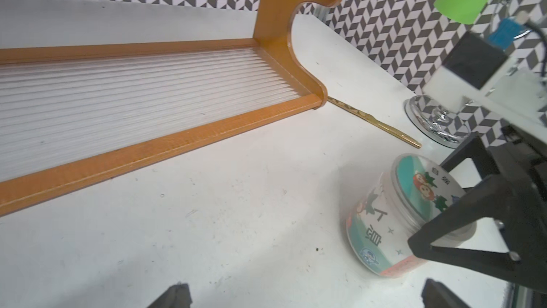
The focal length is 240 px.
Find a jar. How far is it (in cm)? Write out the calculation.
Location: (387, 218)
Edge pixels: (364, 265), (443, 169)
Span in pixels = sqrt((443 - 364)^2 + (265 - 169)^2) = 124 px
Real span: about 11.4 cm
Depth = focal length * real span / span in pixels = 240 * 11.4 / 124 = 22.1 cm
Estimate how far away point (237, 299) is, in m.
0.196
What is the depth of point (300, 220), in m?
0.265
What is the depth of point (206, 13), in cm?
54.0
